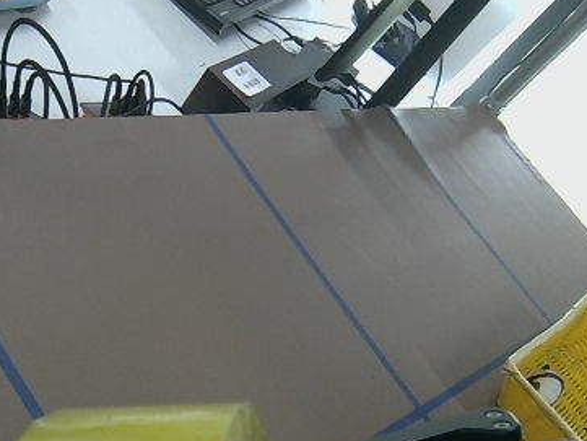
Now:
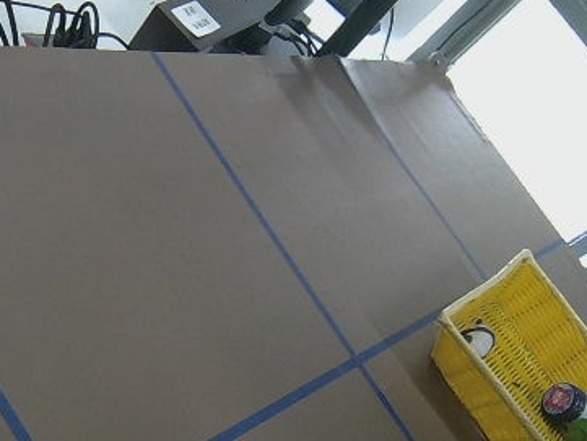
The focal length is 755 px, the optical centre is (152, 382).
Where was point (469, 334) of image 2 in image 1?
[536, 380]
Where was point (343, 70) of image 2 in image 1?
[394, 120]
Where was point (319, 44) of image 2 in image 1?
[368, 95]
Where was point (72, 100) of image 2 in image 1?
[130, 166]
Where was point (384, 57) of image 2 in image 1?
[434, 104]
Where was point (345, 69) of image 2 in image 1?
[396, 118]
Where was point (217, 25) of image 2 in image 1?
[267, 83]
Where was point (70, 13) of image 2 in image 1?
[126, 82]
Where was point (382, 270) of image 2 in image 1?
[443, 318]
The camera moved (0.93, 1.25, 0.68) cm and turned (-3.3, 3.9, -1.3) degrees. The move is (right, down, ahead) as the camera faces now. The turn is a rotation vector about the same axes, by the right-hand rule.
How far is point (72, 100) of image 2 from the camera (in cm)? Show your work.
In image 1: (130, 166)
Lens distortion: small
Corrected for the turn = (130, 166) rotated by (3.3, -3.9, 1.3) degrees = (83, 116)
Shift in y = 116 - 100 = 16 px
Pixels from centre = 116 - 382 = -266 px
Depth = (focal length * move down - pixels from centre * move ahead) / shift = (755 * 1.25 - (-266) * 0.68) / 16 = (943.75 - (-180.88)) / 16 = 1124.63 / 16 = 70.3 cm
